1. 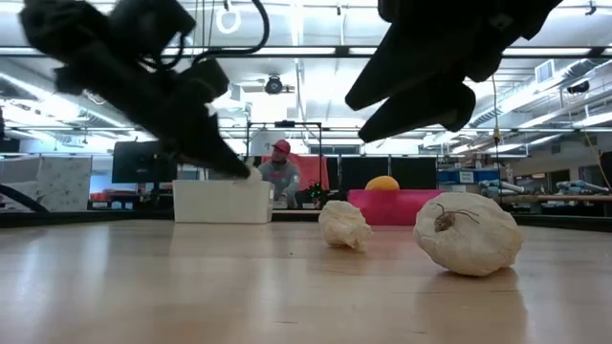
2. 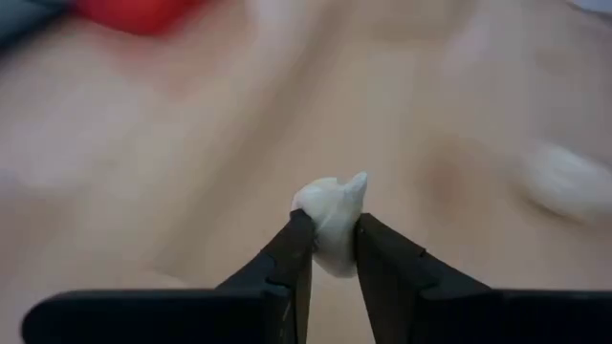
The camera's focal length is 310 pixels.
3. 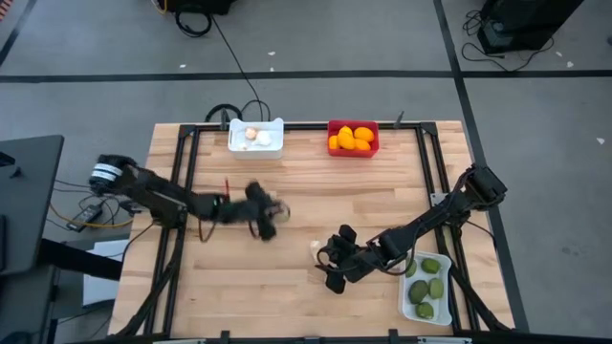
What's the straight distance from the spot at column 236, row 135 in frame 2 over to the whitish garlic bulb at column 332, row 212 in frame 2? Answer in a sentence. The distance from the spot at column 236, row 135 in frame 2 to the whitish garlic bulb at column 332, row 212 in frame 2 is 15.4cm.
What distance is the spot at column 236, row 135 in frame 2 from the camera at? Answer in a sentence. Seen from the camera, the spot at column 236, row 135 in frame 2 lies at a depth of 23.4cm.
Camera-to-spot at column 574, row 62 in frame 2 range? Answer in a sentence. The spot at column 574, row 62 in frame 2 lies at roughly 29.0cm from the camera.
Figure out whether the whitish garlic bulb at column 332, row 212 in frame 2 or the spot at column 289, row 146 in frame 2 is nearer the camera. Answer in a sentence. The spot at column 289, row 146 in frame 2 and the whitish garlic bulb at column 332, row 212 in frame 2 differ in depth, and the closer of them is the whitish garlic bulb at column 332, row 212 in frame 2.
